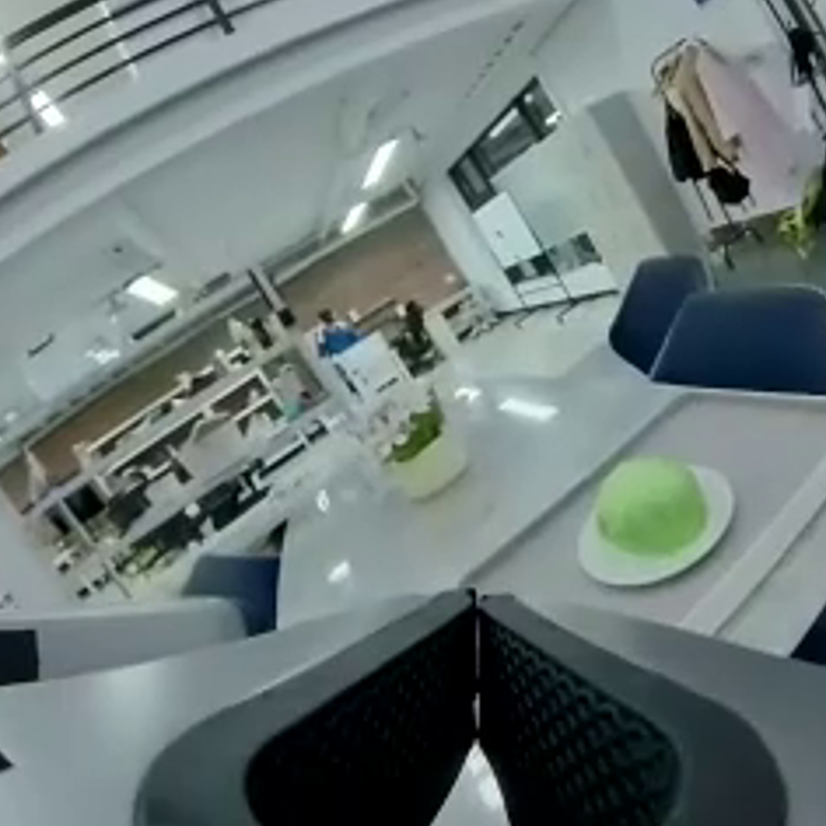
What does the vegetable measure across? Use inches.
Looks like 3.9 inches.

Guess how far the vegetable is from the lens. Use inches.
17.0 inches from the camera.

